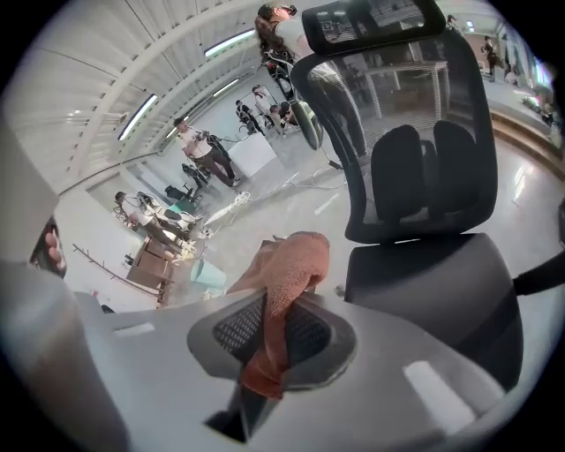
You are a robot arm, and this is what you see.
What's the depth of the spot at (198, 214) in this frame?
1) 3.42 m 2) 1.64 m 3) 0.79 m
-> 1
Tell which is farther away: the spot at (356, 184) or the spot at (245, 214).
1) the spot at (356, 184) 2) the spot at (245, 214)
-> 2
does the camera sit more than 3 m from the spot at (212, 244)
1) Yes 2) No
-> 2
Please report the distance between the lens and the spot at (272, 199).
1) 4.03 m 2) 2.62 m 3) 1.71 m
-> 3
I'd like the distance from the camera to the spot at (199, 220).
1) 2.02 m 2) 3.02 m
-> 2
For this image, is the spot at (380, 221) less than 0.6 m away from the camera?
1) Yes 2) No
-> 1
